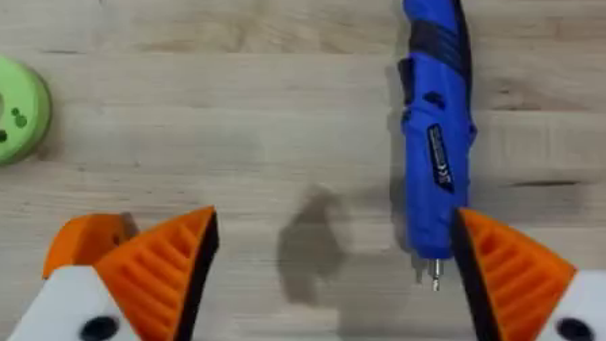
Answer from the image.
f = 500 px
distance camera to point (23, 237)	0.413 meters
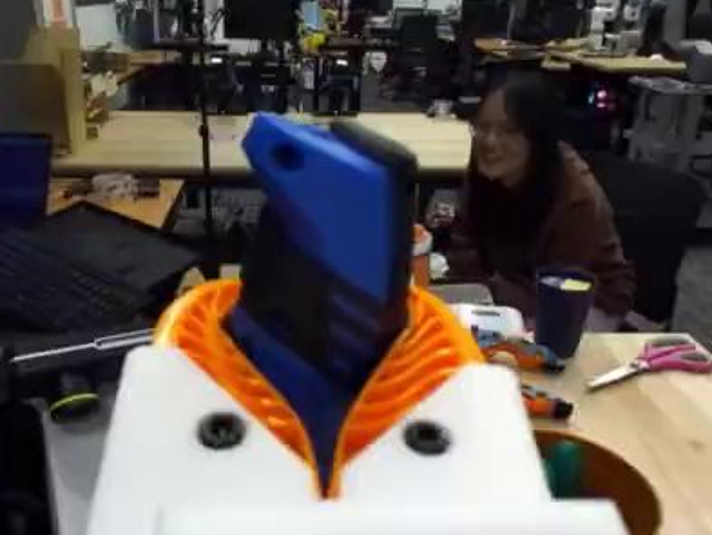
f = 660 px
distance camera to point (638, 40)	4.852 meters
